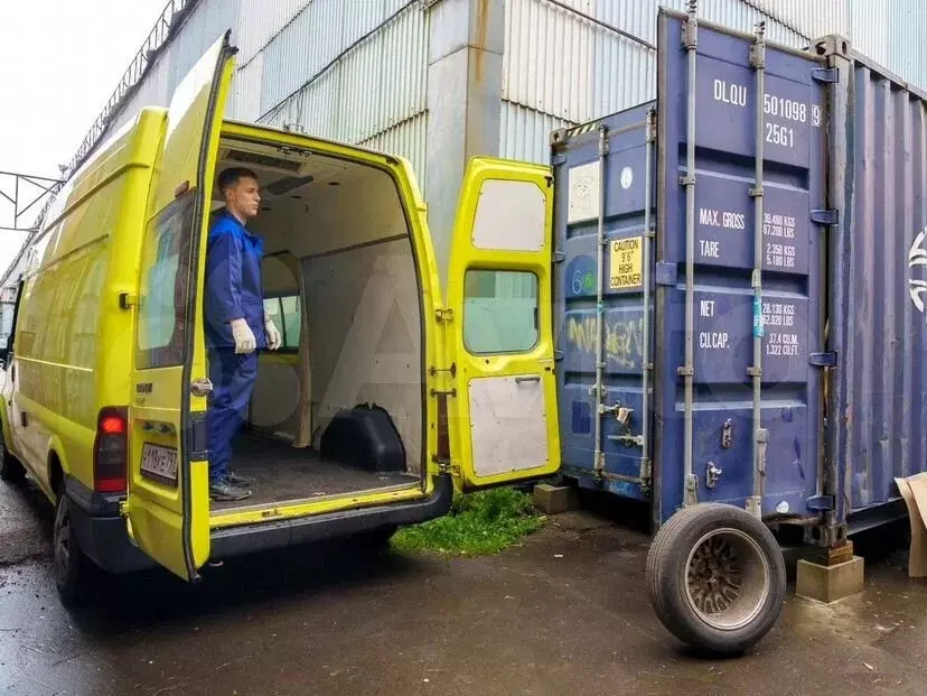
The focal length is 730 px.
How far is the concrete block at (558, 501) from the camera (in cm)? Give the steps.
Edge pixels: (533, 498), (578, 498)
Physical size ≈ 36.8 cm
Size in pixels = 578 − 533 = 45 px
Depth = focal length × physical size / size in pixels = 730 × 36.8 / 45 = 597.0 cm
